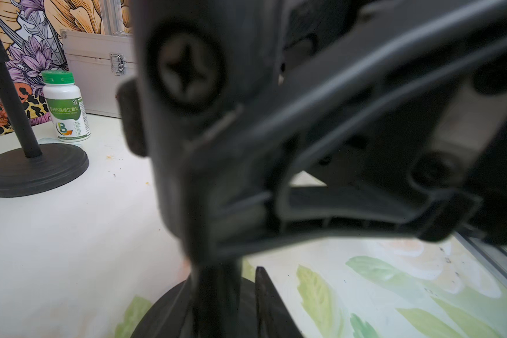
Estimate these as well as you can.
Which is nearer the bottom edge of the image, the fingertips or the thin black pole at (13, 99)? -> The fingertips.
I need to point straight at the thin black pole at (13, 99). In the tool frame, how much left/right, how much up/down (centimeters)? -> 25.9cm to the left, 5.2cm up.
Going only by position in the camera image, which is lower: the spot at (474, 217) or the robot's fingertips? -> The robot's fingertips.
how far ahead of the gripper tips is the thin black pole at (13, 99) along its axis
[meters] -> 0.181m.
